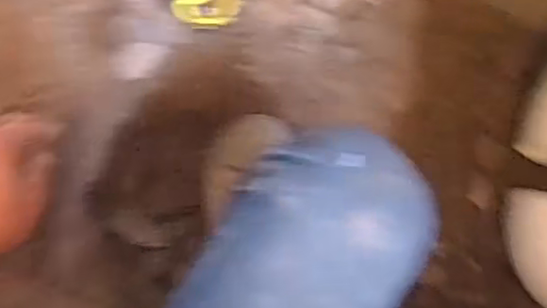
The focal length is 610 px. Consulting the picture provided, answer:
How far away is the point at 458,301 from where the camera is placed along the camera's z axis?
0.994 meters

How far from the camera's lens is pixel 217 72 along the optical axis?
0.764 meters

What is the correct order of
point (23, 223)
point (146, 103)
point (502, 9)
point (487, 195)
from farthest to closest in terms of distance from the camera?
point (487, 195), point (502, 9), point (146, 103), point (23, 223)

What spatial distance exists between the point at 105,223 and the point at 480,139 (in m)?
0.577

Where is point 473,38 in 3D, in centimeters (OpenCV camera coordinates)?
(29.2, -16.8, 89.1)

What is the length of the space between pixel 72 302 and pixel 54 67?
27.1 cm

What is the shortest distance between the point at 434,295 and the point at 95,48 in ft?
2.162

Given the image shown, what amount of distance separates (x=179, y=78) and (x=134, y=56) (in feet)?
0.256

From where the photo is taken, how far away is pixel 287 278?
392 millimetres

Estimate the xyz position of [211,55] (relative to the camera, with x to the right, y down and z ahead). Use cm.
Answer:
(-7.4, -11.9, 75.2)

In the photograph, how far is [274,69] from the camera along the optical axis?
763 millimetres

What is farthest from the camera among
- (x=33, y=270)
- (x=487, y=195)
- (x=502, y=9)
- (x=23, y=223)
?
(x=487, y=195)

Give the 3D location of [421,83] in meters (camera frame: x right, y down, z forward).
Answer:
(0.226, -0.107, 0.935)

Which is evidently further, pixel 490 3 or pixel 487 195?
pixel 487 195

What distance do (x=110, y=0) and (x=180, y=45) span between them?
91 millimetres

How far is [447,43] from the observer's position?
0.904m

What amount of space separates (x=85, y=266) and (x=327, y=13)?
418 millimetres

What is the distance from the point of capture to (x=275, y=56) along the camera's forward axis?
0.756 meters

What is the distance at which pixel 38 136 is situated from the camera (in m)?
0.536

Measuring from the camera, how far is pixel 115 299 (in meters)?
0.769

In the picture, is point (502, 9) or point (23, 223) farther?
point (502, 9)

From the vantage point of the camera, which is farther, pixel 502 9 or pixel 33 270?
pixel 502 9

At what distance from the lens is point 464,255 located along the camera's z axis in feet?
3.255
